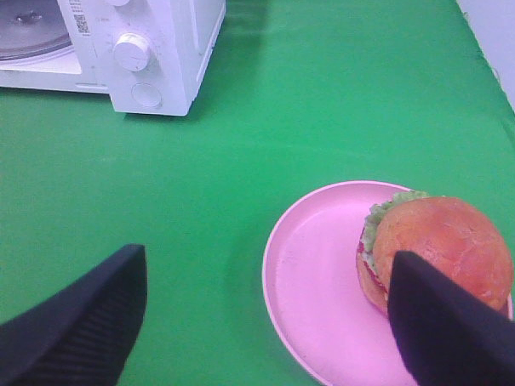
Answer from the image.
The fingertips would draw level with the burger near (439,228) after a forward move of 15.9 cm.
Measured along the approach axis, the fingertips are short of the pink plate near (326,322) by 18.4 cm.
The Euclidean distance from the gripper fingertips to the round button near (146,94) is 43.8 cm.
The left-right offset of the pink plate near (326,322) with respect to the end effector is 4.9 cm to the right.
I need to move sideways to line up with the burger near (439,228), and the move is 12.0 cm to the right.
